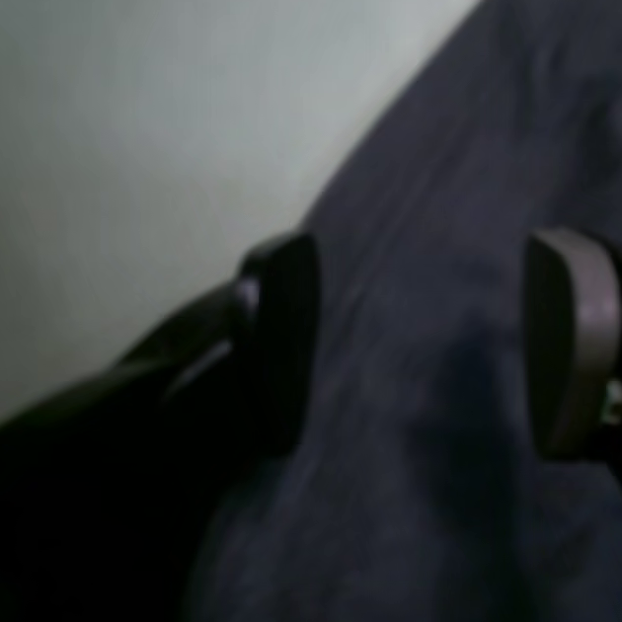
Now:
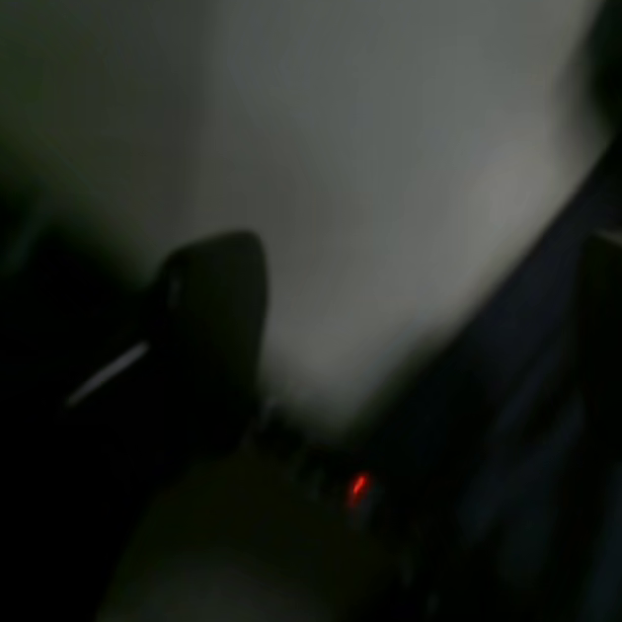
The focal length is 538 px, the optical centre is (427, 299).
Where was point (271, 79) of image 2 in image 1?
out of view
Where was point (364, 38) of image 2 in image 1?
out of view
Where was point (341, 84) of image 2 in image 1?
out of view
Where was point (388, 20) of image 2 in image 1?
out of view
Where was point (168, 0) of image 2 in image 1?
out of view
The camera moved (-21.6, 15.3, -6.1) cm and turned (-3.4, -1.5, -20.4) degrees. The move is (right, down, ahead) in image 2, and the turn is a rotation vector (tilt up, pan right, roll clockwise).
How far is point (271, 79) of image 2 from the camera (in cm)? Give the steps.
In image 1: out of view, so can't triangulate
Depth ≈ 16.1 cm
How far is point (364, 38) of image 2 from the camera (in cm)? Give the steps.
In image 1: out of view, so can't triangulate
Depth ≈ 16.8 cm
